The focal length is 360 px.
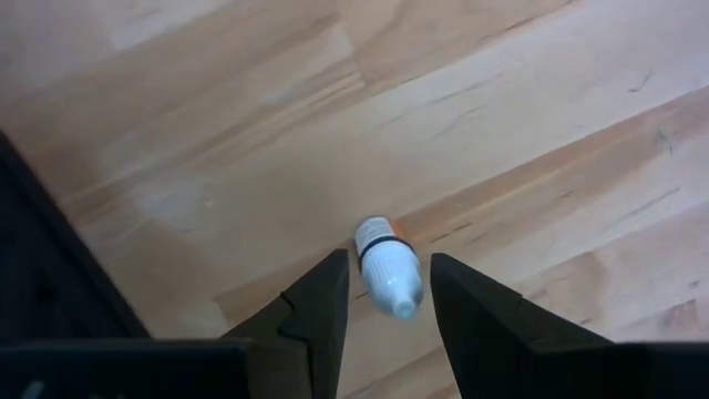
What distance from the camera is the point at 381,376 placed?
15.4 centimetres

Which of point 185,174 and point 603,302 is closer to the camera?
point 185,174

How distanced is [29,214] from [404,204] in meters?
0.12

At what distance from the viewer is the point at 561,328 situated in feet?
0.20

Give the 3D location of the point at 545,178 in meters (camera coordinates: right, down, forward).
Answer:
(0.071, -0.009, 0.134)

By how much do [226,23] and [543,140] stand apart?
11.5cm

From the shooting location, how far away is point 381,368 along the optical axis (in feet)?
0.50

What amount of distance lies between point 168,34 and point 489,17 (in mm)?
102

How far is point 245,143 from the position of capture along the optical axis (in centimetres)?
12.2

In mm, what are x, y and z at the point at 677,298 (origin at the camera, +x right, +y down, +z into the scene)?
(140, 42, 155)

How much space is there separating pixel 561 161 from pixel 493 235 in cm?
3.7

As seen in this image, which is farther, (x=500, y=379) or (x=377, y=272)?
(x=377, y=272)

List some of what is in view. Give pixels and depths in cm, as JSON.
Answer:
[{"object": "tiny pale bottle", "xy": [388, 272], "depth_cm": 9.8}]

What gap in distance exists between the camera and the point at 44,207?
0.12 meters

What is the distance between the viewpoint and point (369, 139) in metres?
0.12

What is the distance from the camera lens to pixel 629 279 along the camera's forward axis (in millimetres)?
150

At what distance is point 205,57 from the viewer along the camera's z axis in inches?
4.44

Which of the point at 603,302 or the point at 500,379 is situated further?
the point at 603,302
